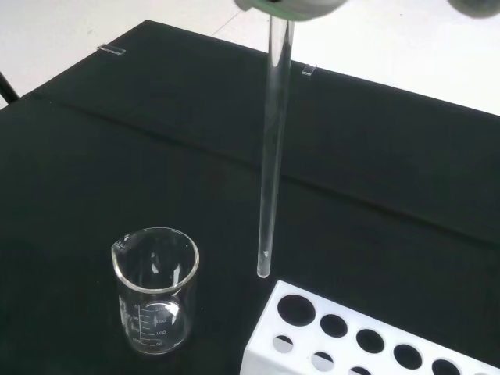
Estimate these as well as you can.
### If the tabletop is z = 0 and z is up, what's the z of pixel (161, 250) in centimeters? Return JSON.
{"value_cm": 7.8}

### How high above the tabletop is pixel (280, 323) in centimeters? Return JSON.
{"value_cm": 8.5}

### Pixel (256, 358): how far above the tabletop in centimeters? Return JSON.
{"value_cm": 8.2}

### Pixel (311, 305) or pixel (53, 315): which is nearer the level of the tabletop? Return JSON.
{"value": "pixel (53, 315)"}

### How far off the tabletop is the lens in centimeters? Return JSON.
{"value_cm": 40.1}

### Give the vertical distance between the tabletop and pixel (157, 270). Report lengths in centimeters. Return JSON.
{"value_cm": 5.8}

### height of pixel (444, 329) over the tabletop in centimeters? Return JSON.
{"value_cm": 0.0}

